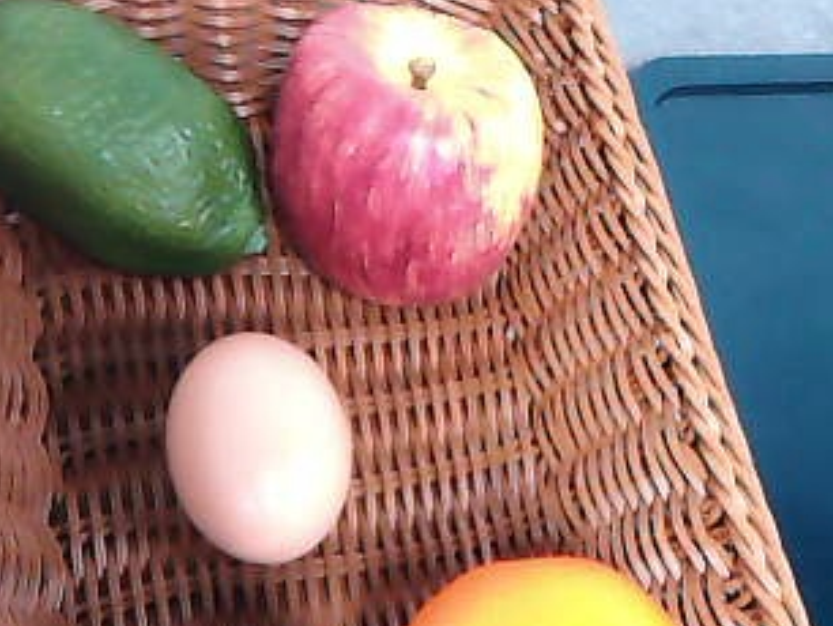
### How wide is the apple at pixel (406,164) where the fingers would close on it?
roughly 6.8 cm

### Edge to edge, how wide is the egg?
roughly 4.2 cm

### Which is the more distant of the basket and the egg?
the basket

